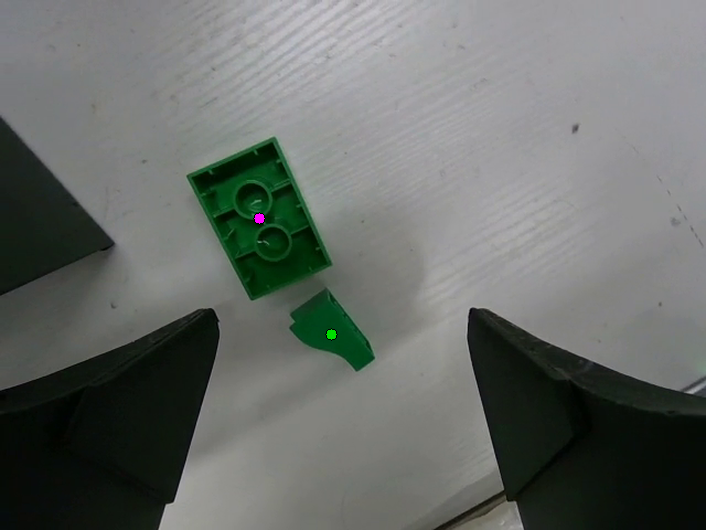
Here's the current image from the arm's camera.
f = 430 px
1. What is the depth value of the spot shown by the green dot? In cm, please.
around 16.7 centimetres
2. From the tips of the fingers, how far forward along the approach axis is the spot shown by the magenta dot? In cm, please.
around 2.4 centimetres
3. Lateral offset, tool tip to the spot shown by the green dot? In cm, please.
left: 0.4 centimetres
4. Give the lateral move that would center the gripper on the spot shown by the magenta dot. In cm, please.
left: 2.7 centimetres
